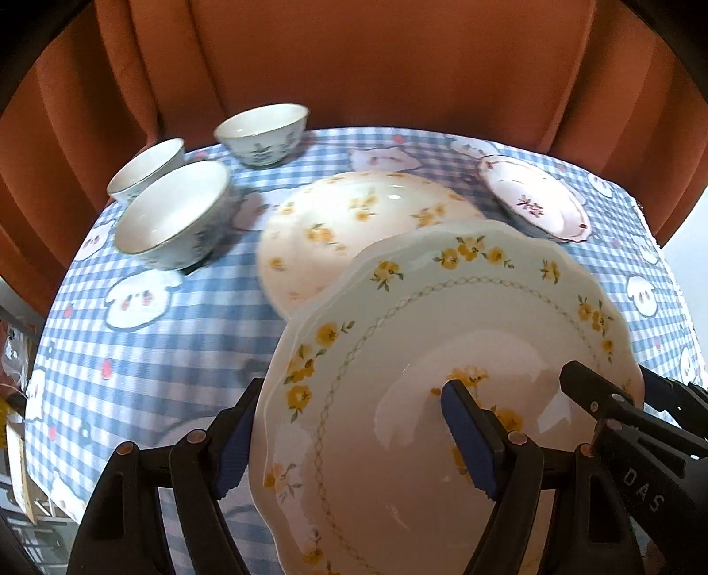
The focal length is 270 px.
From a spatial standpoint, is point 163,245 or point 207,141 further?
point 207,141

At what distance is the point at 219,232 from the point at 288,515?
214 millimetres

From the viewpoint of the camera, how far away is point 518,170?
306 mm

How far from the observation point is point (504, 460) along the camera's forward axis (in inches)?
2.39

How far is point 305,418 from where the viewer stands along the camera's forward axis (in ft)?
0.311

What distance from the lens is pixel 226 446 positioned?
6.6 centimetres

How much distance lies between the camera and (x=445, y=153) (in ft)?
1.161

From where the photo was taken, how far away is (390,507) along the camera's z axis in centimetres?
9.6

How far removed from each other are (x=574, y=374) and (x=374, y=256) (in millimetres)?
113

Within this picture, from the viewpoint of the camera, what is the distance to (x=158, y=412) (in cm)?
16.3

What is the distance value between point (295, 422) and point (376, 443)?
0.038m

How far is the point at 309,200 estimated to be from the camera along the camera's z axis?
9.12 inches

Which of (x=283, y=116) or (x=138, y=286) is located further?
(x=283, y=116)

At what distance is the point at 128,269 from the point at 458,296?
1.108ft

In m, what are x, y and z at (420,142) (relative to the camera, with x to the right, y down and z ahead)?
(0.102, -0.263, 0.364)

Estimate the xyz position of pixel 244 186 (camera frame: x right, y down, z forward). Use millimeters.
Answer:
(-142, -156, 300)

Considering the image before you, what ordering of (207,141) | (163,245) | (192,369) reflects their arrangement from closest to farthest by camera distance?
(163,245) → (192,369) → (207,141)

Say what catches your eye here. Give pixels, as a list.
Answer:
- orange curtain (354, 67)
